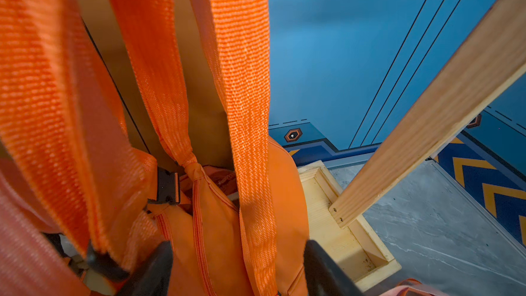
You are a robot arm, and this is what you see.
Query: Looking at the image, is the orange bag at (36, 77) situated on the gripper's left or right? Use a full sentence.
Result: To center on the orange bag at (36, 77), the arm must translate left.
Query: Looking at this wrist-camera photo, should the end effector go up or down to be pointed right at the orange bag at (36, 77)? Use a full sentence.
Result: As shown by the wrist cam, the gripper reaches the orange bag at (36, 77) in aim by moving up.
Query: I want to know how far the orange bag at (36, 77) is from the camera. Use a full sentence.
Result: The orange bag at (36, 77) has a depth from the camera of 5.3 centimetres.
